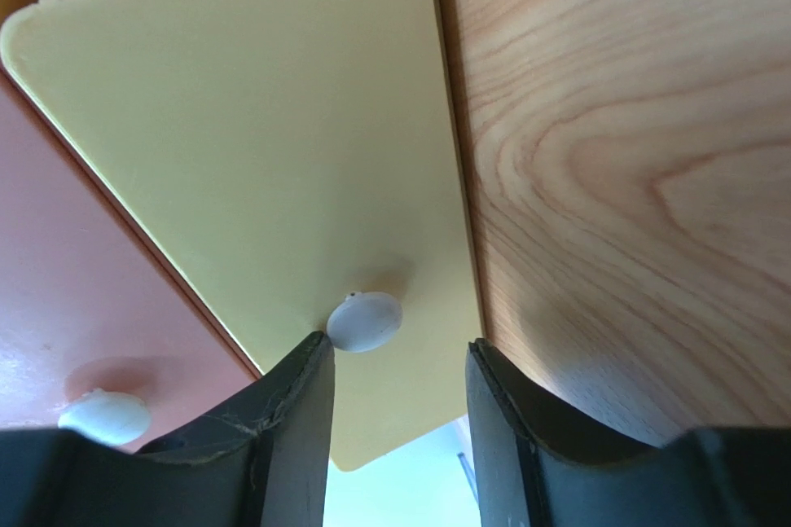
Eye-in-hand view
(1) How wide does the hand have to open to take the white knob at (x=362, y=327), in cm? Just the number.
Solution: 2.0
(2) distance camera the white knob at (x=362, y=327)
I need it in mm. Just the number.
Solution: 139
